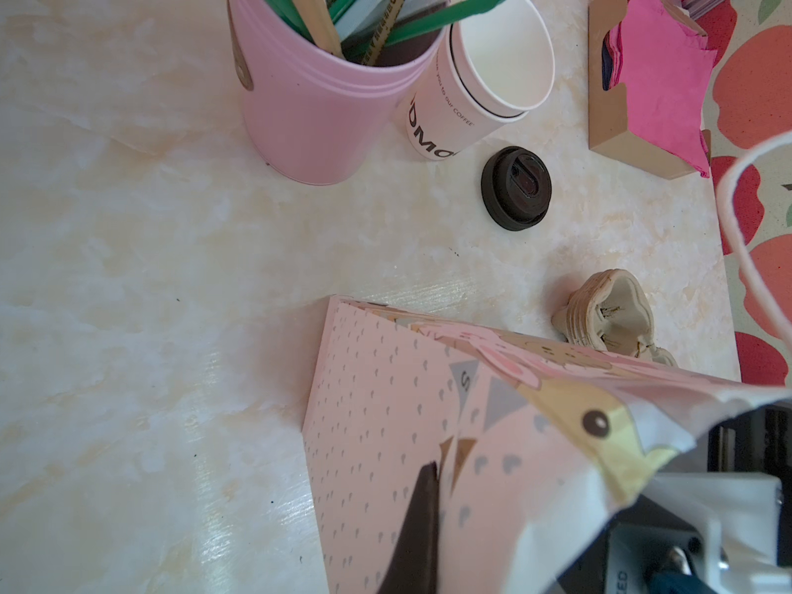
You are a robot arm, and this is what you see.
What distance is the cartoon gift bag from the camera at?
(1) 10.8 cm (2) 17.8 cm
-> (1)
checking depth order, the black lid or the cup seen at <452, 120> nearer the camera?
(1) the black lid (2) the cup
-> (2)
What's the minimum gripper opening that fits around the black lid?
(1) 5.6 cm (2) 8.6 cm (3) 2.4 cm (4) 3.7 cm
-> (2)
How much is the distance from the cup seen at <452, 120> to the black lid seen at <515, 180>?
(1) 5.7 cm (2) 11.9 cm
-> (2)
